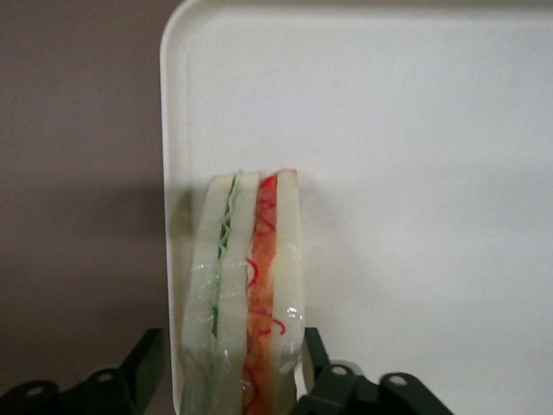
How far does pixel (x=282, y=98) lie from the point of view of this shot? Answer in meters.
0.188
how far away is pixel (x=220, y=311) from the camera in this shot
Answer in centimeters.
13.5
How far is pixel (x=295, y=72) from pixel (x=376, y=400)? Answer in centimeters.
16.1
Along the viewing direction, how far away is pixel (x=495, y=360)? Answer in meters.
0.210
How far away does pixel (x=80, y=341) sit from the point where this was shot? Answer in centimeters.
21.9
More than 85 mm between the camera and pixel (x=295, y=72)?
Yes
